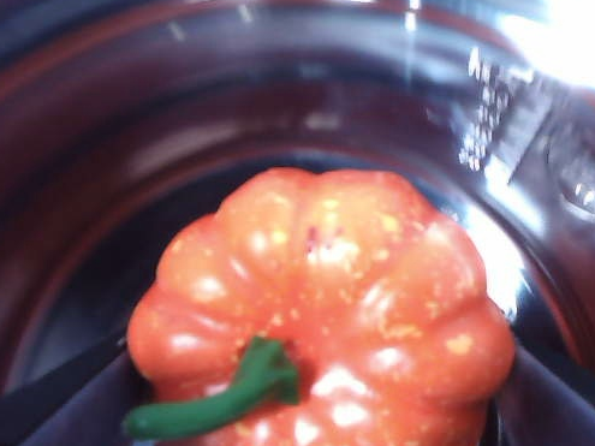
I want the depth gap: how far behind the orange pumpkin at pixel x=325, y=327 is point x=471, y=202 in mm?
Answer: 60 mm.
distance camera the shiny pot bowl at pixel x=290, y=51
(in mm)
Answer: 159 mm.
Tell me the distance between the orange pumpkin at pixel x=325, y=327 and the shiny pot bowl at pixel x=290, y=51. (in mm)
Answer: 89 mm.
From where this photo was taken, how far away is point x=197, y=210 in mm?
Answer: 186 mm.
